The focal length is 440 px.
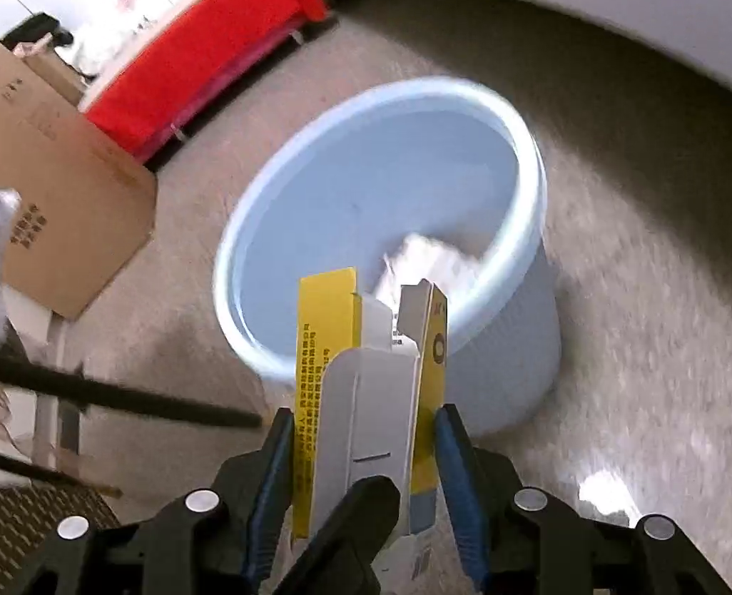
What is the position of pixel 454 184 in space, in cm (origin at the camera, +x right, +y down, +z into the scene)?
(8.2, -10.5, 39.2)

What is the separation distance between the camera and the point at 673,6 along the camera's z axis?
0.535 feet

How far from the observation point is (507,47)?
2.416 feet

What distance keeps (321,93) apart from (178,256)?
0.526m

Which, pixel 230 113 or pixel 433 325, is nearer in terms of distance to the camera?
pixel 433 325

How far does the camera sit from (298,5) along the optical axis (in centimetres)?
111.8

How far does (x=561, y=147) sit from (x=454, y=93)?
0.356 m

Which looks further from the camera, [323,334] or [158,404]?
[158,404]

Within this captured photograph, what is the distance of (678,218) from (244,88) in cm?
131.9

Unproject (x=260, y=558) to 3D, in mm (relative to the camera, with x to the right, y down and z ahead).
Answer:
(-20, 50, 72)

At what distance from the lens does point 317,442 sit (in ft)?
0.348

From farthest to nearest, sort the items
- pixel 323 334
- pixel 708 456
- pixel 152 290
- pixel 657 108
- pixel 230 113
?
pixel 230 113 → pixel 152 290 → pixel 657 108 → pixel 708 456 → pixel 323 334

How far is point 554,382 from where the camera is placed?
438 mm

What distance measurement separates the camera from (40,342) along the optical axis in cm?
104.2

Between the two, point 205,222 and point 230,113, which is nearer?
point 205,222

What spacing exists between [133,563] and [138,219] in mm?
1197

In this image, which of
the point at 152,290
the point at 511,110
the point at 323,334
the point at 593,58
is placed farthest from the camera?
the point at 152,290

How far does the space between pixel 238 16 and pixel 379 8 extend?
42.5 centimetres

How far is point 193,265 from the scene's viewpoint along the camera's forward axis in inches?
35.57

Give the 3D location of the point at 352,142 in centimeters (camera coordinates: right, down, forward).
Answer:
(-1.2, -13.6, 37.1)

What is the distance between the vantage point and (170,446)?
680mm

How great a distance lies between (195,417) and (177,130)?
114.9 cm

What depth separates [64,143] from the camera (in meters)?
0.904
